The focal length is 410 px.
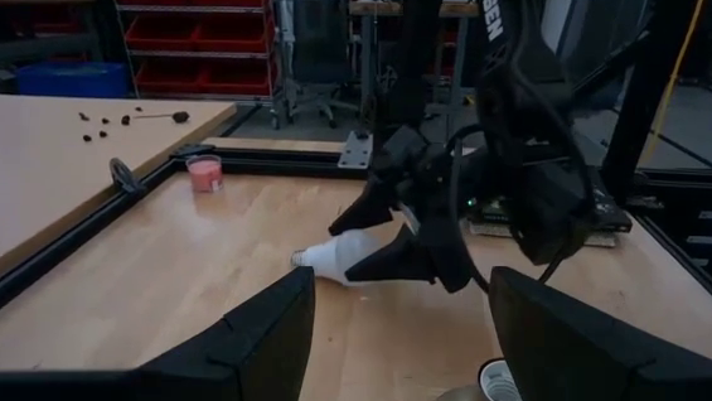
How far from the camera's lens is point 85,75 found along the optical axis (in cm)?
311.7

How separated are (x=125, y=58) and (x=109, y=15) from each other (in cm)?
37.1

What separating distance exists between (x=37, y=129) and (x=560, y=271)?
1.041 meters

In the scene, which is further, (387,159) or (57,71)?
(57,71)

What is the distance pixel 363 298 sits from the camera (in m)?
0.404

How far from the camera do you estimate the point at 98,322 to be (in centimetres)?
37.2

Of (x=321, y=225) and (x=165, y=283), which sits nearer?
(x=165, y=283)

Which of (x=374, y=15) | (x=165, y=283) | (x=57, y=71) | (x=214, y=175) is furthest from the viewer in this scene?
(x=57, y=71)

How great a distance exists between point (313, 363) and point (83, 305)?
0.777 ft

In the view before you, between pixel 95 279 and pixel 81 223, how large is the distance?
0.380ft

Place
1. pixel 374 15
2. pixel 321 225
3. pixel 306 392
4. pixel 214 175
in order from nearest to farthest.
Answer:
pixel 306 392 → pixel 321 225 → pixel 214 175 → pixel 374 15

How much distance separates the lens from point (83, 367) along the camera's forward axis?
326 millimetres

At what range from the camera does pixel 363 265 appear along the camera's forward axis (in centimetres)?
37.4

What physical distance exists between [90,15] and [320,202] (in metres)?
4.017

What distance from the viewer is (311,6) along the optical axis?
3325mm

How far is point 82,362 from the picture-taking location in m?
0.330

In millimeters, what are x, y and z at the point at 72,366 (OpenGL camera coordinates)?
(-229, -134, -327)

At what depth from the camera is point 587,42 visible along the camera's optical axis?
2980mm

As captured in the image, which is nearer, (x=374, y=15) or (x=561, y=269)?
(x=561, y=269)

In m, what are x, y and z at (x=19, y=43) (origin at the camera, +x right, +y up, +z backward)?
(-2.552, 1.189, -3.174)

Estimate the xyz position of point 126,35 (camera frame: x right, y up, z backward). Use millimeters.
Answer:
(-1909, 1369, -3465)

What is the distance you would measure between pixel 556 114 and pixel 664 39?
31.9cm

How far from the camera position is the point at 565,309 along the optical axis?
78 millimetres
